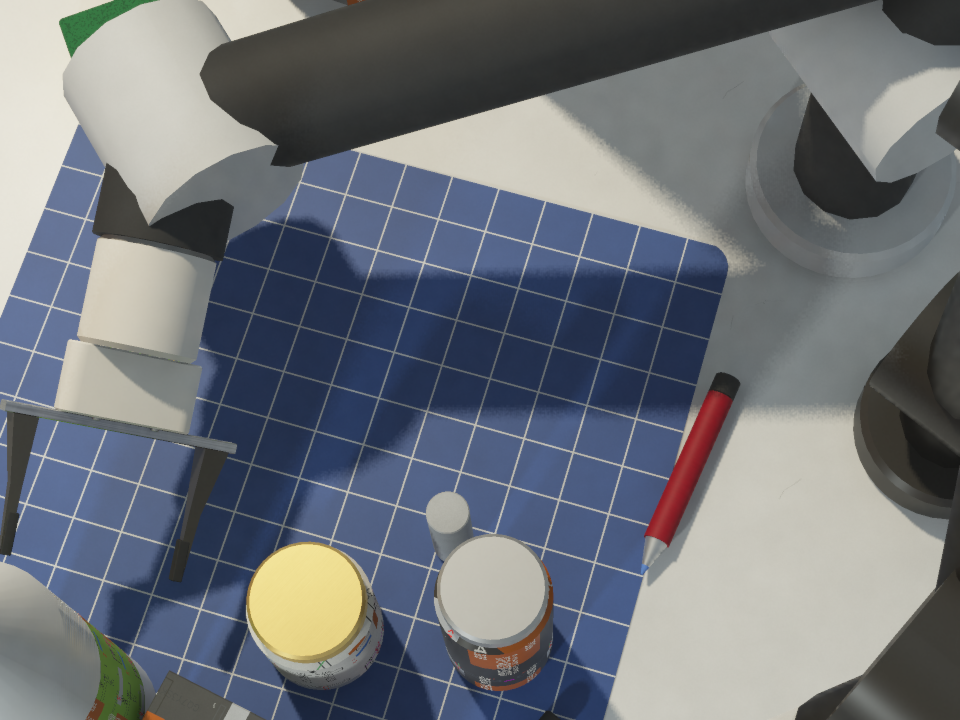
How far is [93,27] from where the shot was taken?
1254 millimetres

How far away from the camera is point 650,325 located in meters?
1.20

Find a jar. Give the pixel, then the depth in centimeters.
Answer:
(495, 611), 99.7 centimeters

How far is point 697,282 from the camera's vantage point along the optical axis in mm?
1211

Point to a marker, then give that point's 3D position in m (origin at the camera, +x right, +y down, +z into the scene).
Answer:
(689, 467), at (0.128, 0.066, 1.155)

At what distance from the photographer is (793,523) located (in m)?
1.16

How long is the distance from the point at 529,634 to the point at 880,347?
33.0cm

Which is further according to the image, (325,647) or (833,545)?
(833,545)

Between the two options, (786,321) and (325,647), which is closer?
(325,647)

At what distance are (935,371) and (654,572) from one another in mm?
235

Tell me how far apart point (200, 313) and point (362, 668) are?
0.761 feet

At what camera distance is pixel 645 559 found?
1143mm

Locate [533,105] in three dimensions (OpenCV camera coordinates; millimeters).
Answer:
(36, -169, 1256)

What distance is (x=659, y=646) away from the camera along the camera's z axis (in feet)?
3.73

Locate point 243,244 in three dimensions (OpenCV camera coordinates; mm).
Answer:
(-154, -75, 1231)

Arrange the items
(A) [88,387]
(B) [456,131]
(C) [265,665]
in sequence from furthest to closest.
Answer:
(B) [456,131] > (C) [265,665] > (A) [88,387]

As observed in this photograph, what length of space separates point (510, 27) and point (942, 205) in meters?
0.34

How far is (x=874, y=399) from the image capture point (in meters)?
1.15

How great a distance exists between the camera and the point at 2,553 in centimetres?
104.8
